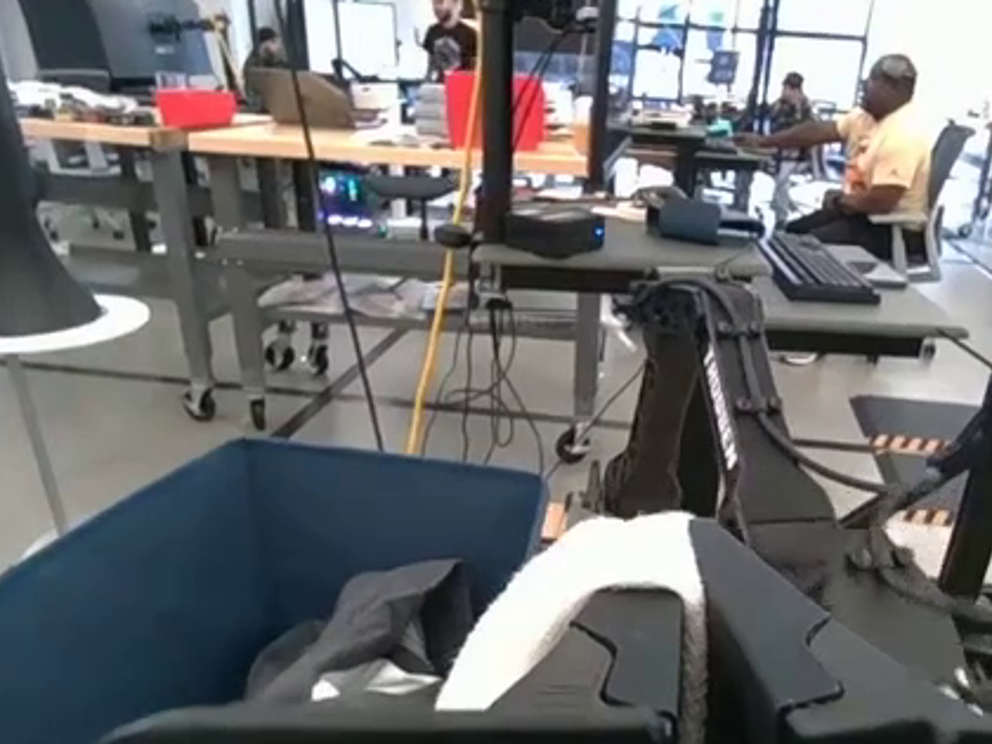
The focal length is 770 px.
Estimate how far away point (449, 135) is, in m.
2.226
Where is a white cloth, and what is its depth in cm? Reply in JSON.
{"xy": [612, 553], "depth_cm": 9.3}
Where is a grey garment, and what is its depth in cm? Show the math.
Position in the image: (402, 615)
Edge pixels: (264, 651), (470, 611)
Apparent size = √((470 − 264)² + (651 − 611)²) = 210 px
Real size ≈ 16.4 cm
Depth = focal length × real size / apparent size = 770 × 16.4 / 210 = 60.1 cm
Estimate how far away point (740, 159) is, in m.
3.455
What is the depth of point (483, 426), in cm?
273.4
